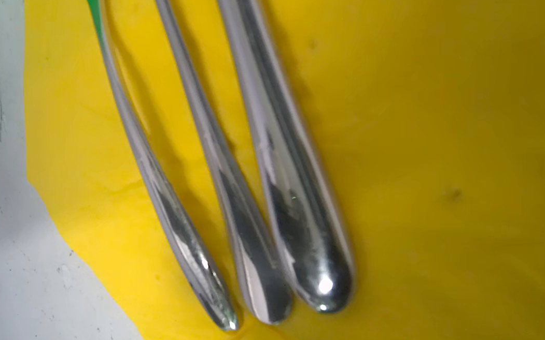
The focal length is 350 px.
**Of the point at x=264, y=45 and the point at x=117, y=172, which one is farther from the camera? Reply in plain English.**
Looks like the point at x=117, y=172.

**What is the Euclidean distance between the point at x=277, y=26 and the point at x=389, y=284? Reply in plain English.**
~2.1 inches

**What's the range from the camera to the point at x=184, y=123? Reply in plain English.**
Its depth is about 3.9 inches.

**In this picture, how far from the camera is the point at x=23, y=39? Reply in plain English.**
Looks like 5.7 inches.

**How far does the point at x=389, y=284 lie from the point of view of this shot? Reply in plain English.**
Looks like 3.0 inches.

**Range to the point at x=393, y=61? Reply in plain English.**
2.7 inches from the camera.

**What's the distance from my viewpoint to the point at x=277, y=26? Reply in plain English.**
About 3.1 inches.

